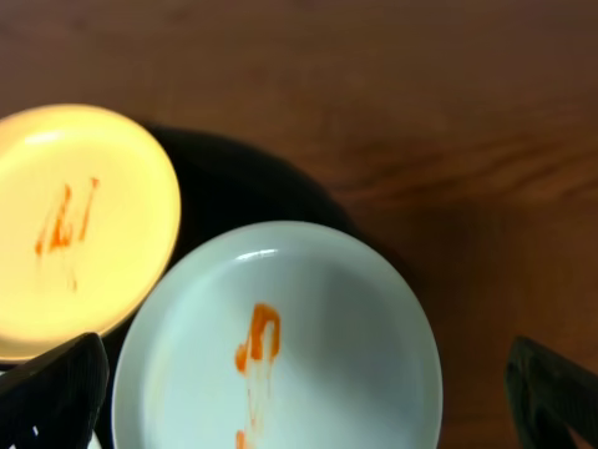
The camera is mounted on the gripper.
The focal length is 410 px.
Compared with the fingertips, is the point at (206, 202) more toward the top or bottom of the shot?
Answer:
The point at (206, 202) is closer to the top edge than the fingertips.
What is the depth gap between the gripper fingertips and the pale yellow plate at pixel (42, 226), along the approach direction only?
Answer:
About 191 mm.
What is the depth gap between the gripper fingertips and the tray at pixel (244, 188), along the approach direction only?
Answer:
About 224 mm.
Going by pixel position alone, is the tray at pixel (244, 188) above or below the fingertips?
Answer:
The tray at pixel (244, 188) appears above the fingertips in the frame.
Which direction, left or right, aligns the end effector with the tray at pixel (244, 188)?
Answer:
The answer is left.
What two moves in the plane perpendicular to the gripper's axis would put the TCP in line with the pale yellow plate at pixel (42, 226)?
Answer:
The gripper should go 188 mm to the left and 52 mm down.
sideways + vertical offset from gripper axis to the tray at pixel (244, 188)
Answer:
The sideways and vertical offset from the gripper's axis to the tray at pixel (244, 188) is 45 mm to the left and 35 mm down.
